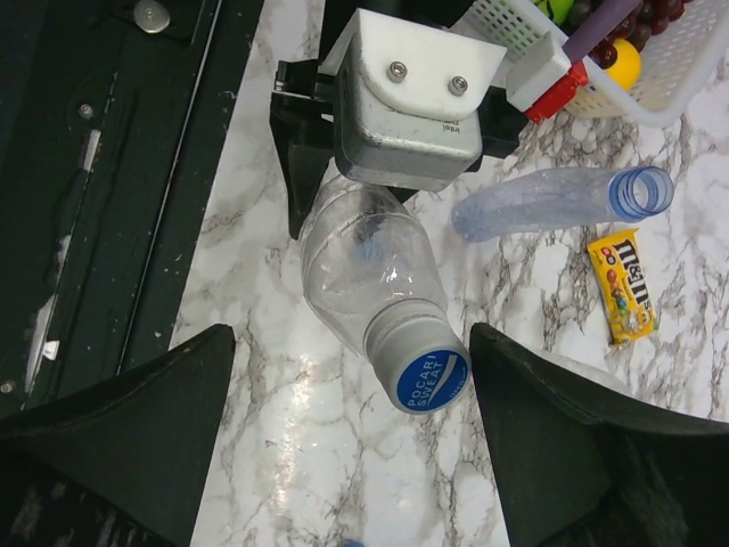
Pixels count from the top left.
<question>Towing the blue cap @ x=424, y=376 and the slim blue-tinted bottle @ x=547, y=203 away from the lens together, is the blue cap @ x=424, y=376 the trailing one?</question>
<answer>Yes.</answer>
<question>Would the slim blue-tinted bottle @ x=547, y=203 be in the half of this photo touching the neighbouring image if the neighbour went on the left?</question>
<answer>No.</answer>
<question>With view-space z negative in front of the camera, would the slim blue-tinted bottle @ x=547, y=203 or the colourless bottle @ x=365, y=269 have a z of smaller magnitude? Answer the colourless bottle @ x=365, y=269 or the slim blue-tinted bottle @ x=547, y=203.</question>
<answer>The colourless bottle.</answer>
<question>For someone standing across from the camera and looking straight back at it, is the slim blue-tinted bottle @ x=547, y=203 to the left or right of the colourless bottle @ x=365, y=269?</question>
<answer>Left.</answer>
